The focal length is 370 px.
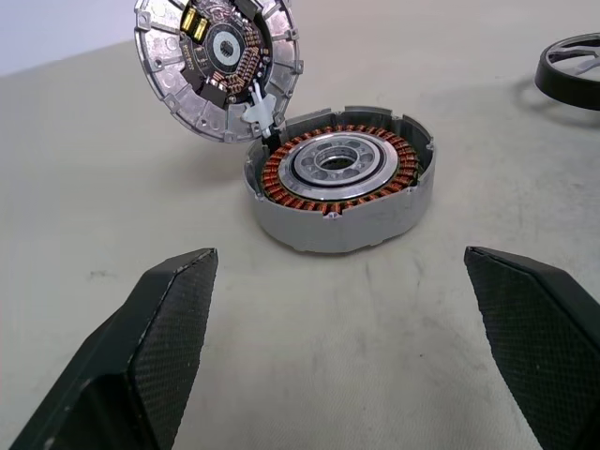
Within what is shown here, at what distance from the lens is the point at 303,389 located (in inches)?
4.45

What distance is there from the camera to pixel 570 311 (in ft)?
0.207

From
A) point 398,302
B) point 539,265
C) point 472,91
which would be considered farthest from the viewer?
point 472,91

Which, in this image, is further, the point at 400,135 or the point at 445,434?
the point at 400,135

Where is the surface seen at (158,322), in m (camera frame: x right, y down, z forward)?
(-0.025, 0.017, 0.066)

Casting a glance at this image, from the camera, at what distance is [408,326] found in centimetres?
12.4

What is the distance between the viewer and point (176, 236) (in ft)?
0.575

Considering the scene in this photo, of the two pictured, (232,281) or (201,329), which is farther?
(232,281)

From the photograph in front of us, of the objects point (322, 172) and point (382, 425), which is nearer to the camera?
point (382, 425)

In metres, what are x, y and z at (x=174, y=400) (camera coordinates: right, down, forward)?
(-0.024, 0.034, 0.072)

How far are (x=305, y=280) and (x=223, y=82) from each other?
95mm

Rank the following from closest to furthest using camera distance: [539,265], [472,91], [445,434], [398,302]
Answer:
[539,265] < [445,434] < [398,302] < [472,91]

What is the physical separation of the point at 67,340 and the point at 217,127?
0.104m

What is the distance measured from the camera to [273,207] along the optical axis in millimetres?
147

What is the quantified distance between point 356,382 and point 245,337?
0.134ft

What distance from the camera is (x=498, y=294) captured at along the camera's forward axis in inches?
3.35

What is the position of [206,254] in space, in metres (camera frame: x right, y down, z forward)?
(-0.024, 0.007, 0.096)

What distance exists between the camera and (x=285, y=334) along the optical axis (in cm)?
12.8

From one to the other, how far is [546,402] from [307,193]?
0.348ft

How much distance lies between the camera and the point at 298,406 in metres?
0.109

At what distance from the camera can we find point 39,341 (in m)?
0.140

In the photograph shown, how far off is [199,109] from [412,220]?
10.0 centimetres

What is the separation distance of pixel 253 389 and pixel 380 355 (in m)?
0.041
